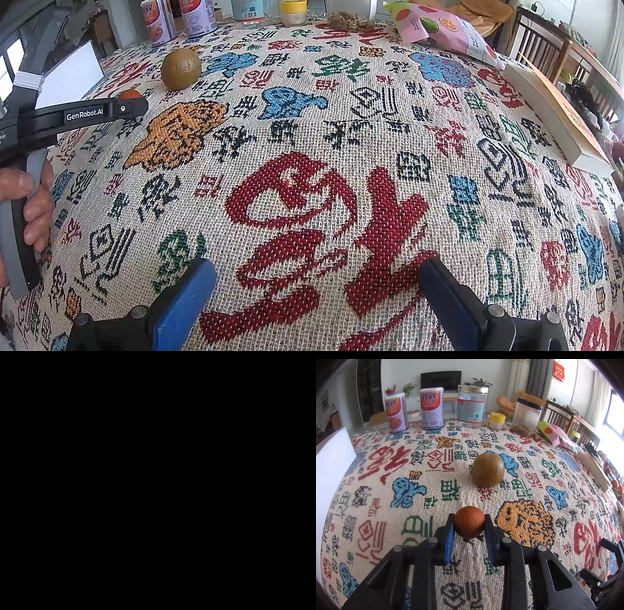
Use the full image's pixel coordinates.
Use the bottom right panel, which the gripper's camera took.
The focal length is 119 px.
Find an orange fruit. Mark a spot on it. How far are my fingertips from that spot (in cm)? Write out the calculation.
Where the fingertips would meet: pixel (468, 518), depth ≈ 13.1 cm
Orange fruit: pixel (469, 522), depth ≈ 10.0 cm
Ahead = object depth - fingertip depth = 10.0 - 13.1 = -3.1 cm
Right of the fingertips ≈ 0.1 cm
Down from the fingertips ≈ -0.4 cm
Straight-line distance = sqrt(ahead^2 + right^2 + down^2) = sqrt((-3.1)^2 + 0.1^2 + (-0.4)^2) = 3.1 cm
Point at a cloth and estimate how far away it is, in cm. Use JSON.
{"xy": [431, 482], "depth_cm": 17.2}
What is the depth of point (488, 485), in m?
0.159
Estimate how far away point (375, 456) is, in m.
0.208
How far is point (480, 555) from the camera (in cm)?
11.2
